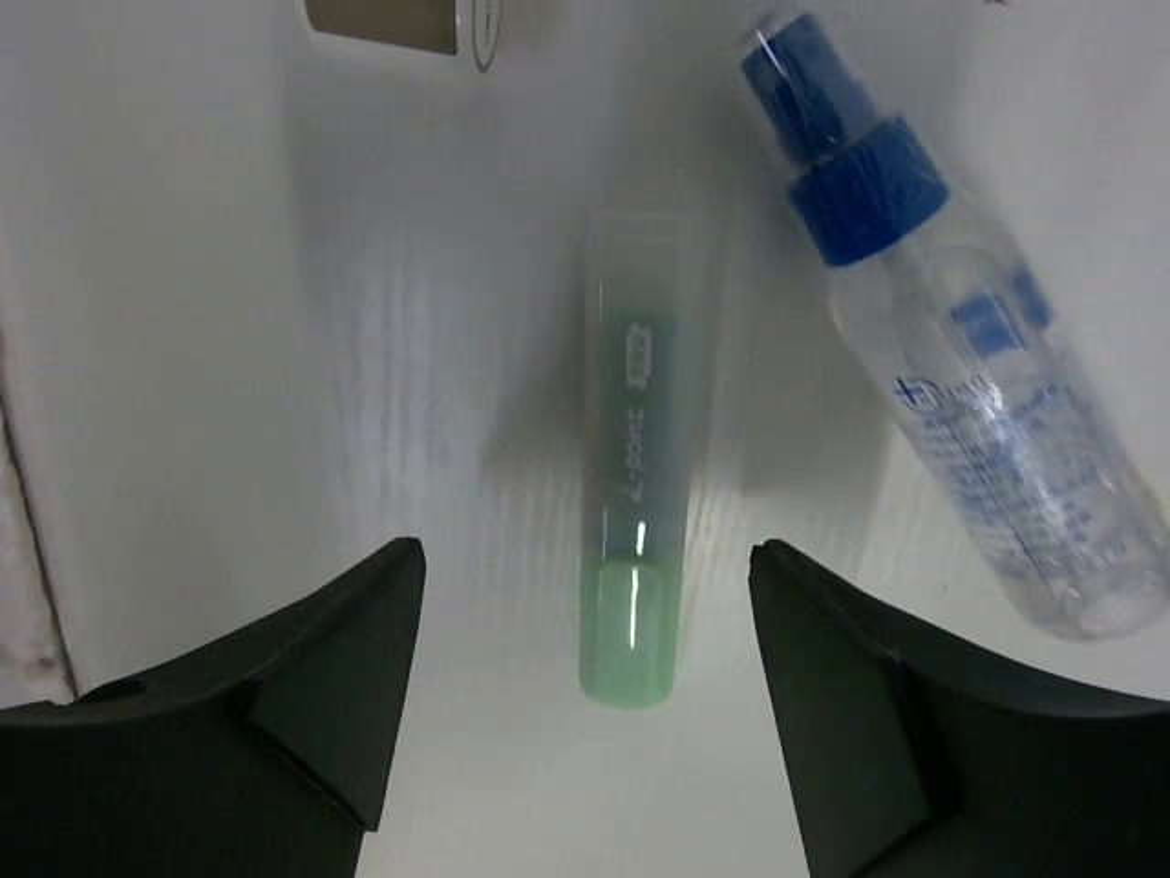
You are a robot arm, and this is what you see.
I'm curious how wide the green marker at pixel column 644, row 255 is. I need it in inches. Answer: I'd say 0.9 in.
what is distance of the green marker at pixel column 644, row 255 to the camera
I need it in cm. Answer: 14.3 cm.
